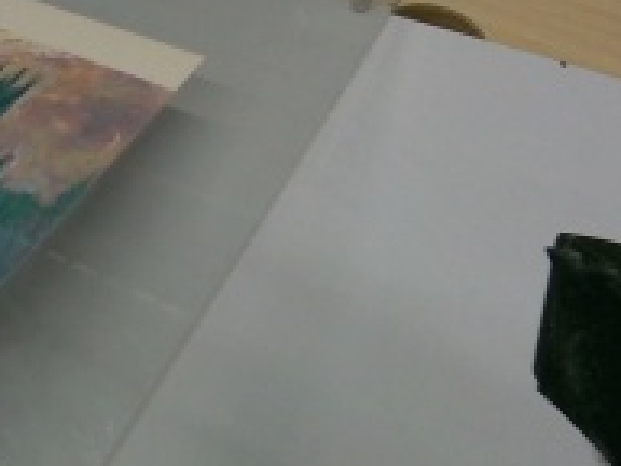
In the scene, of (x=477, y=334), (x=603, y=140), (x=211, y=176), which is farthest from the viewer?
(x=603, y=140)

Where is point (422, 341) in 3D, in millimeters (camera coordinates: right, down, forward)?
(31, 32, 217)

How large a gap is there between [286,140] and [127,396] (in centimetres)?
10.7

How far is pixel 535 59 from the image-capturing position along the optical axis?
0.927 feet

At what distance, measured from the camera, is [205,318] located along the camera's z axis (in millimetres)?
213

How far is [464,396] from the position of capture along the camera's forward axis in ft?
0.686

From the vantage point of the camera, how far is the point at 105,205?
23.0 cm

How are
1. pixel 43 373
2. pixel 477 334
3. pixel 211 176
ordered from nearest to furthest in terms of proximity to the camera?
pixel 43 373, pixel 477 334, pixel 211 176

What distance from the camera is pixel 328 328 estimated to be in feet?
0.707

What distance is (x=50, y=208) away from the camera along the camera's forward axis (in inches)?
7.09

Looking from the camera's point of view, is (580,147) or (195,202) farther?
(580,147)

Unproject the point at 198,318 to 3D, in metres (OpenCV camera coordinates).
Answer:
(-0.034, 0.026, 0.212)

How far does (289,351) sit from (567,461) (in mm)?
78

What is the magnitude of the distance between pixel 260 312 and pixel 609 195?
0.124 meters

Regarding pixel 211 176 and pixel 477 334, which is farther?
pixel 211 176

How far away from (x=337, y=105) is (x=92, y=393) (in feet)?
0.449

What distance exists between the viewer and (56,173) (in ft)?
0.620

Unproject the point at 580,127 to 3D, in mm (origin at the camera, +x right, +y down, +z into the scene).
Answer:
(93, -37, 268)

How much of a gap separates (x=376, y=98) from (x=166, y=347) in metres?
0.123

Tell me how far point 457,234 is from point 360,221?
0.031 meters

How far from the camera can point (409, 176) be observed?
25.0cm

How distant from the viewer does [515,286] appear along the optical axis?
0.231 metres

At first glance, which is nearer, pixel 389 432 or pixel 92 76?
pixel 389 432
